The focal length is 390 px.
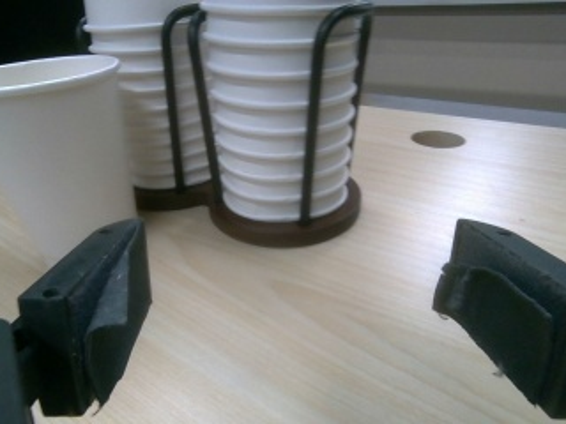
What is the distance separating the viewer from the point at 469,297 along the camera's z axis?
8.3 cm

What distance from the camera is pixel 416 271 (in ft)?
0.699

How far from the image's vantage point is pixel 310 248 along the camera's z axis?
235 millimetres

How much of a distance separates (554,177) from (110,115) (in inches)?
12.68

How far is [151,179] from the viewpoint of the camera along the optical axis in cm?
27.5

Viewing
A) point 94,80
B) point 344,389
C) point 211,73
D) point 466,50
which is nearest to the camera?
point 344,389

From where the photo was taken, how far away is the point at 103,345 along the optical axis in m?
0.067

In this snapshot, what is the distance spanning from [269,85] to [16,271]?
0.617ft

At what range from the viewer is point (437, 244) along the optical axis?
235mm

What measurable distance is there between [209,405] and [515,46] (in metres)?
1.603

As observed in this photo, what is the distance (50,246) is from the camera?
0.209 m

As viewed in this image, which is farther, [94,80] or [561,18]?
[561,18]

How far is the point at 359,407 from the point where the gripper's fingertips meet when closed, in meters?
0.079

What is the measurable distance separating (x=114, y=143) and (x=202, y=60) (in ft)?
0.229

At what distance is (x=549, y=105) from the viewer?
1391 millimetres

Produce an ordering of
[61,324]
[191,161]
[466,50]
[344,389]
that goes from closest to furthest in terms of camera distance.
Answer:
[61,324] → [344,389] → [191,161] → [466,50]

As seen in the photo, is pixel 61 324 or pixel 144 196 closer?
pixel 61 324

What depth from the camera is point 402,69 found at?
158.9 centimetres

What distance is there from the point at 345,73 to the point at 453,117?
0.281m

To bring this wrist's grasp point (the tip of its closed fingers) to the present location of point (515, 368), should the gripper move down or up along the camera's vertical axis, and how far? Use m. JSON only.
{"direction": "down", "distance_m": 0.020}

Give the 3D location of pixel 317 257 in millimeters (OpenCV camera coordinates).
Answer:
(20, 26, 226)

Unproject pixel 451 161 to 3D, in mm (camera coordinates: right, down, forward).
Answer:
(146, -44, 341)

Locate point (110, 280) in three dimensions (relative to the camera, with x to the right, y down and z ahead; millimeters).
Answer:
(-35, 14, 75)

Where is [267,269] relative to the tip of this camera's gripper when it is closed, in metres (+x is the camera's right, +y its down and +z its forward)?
(-0.011, 0.024, 0.106)

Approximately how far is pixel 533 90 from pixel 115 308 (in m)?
1.669

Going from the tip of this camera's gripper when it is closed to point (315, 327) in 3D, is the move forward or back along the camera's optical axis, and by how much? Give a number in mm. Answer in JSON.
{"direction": "forward", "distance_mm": 69}

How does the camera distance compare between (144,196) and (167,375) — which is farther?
(144,196)
